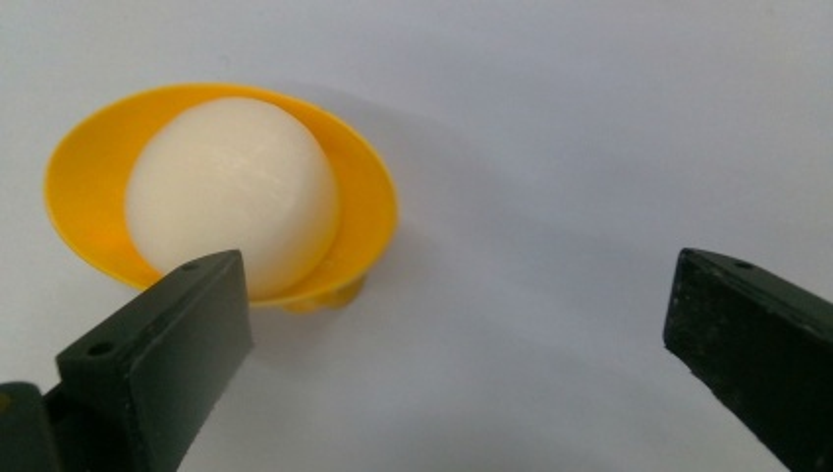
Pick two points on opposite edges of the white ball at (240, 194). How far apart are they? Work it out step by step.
Real size: about 6.8 cm
Edges: (135, 165), (336, 222)
Size in pixels = sqrt((336 - 135)^2 + (222 - 165)^2) = 209 px
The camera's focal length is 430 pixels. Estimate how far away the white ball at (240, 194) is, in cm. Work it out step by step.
Depth = focal length * real size / size in pixels = 430 * 6.8 / 209 = 14.0 cm
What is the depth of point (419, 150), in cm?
19.9
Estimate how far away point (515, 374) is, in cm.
16.6
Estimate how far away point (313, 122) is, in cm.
15.5
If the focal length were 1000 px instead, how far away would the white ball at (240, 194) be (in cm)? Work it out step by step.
Depth = focal length * real size / size in pixels = 1000 * 6.8 / 209 = 32.5 cm
